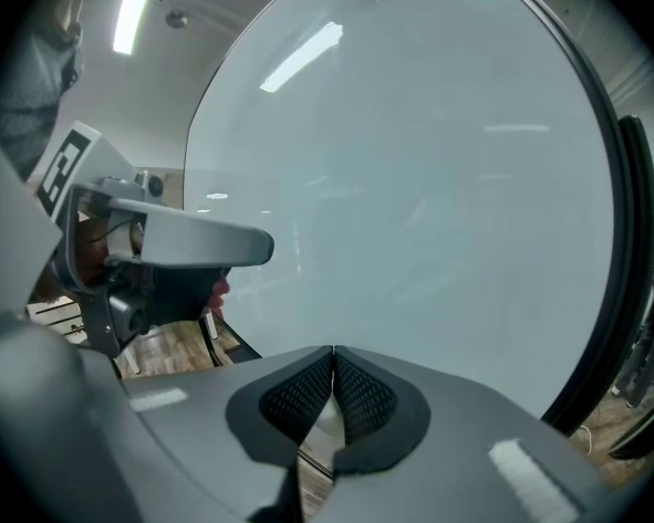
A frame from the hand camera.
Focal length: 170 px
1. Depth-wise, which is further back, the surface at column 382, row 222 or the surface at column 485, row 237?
The surface at column 382, row 222 is farther.
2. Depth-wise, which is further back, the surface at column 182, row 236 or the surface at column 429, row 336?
The surface at column 429, row 336 is farther.
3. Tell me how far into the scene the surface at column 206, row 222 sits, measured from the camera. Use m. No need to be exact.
Somewhere near 0.08 m.
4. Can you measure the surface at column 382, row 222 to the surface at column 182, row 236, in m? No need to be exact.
That's roughly 0.12 m.
